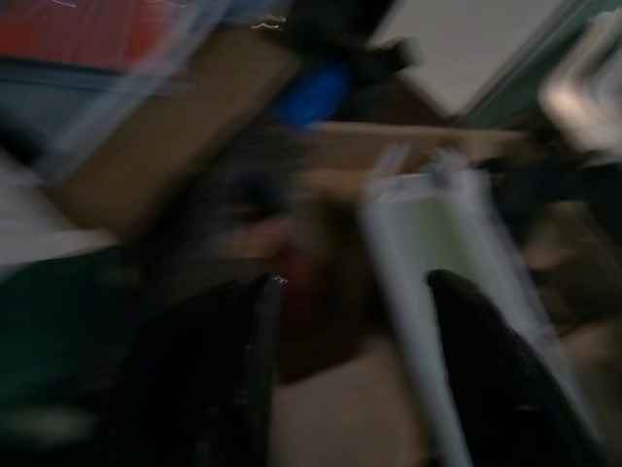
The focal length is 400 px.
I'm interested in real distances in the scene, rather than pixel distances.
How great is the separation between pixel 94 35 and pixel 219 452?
0.149m

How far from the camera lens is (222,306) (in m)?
0.088

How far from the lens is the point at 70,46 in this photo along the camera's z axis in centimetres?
14.0

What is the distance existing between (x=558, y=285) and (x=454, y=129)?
16.9 cm

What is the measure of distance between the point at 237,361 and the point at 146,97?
114mm

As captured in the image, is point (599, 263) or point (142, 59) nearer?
point (142, 59)

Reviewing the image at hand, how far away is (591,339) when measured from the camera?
30.8 cm

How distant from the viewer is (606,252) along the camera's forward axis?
34.5 cm

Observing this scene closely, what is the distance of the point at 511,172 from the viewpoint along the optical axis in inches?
9.88

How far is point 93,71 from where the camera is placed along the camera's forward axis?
0.141 m

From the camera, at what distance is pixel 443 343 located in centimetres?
9.2

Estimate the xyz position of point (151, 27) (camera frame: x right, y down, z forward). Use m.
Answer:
(-0.062, -0.077, 0.146)

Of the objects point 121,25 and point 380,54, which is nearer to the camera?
point 121,25

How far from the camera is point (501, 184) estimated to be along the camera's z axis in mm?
253

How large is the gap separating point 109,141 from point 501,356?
0.449 feet

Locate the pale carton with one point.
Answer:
(427, 281)

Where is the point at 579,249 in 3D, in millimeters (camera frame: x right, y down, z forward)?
(240, 16, 353)

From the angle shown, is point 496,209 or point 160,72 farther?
point 496,209
